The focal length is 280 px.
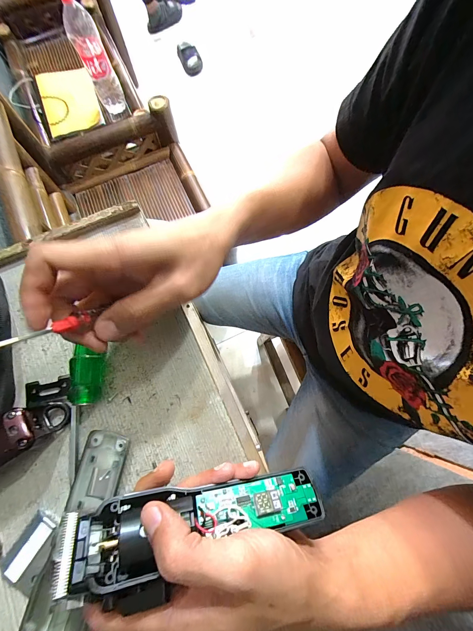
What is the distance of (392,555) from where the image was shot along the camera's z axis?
0.692ft

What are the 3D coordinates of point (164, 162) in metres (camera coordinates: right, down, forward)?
(-0.243, -0.518, 0.938)

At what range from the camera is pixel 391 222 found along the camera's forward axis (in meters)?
0.26

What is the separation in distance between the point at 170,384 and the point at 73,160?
37.61 inches

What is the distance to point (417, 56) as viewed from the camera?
0.720ft

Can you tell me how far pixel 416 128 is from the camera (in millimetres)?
229

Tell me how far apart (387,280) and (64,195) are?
3.265 ft

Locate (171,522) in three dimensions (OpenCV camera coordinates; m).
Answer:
(-0.037, 0.116, 0.156)

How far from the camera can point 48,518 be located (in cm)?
22.0

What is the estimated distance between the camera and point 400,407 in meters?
0.31

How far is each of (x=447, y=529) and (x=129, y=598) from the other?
0.844ft

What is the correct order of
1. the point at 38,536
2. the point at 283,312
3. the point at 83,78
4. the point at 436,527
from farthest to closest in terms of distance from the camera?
the point at 83,78, the point at 283,312, the point at 436,527, the point at 38,536

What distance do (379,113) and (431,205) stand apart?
12.4 centimetres

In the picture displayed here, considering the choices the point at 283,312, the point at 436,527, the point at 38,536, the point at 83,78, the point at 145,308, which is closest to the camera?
the point at 145,308

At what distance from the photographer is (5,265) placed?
10.58 inches

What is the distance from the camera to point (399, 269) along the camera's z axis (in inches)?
9.99

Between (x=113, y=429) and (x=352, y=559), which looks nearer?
(x=352, y=559)

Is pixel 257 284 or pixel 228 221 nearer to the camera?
pixel 228 221

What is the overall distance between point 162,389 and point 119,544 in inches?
4.25

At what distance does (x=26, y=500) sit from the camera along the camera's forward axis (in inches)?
8.85

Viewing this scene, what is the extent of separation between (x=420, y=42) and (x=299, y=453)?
0.58m

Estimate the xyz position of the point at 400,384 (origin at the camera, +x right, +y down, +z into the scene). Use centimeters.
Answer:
(17.2, 7.2, 29.1)

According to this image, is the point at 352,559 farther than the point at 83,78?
No
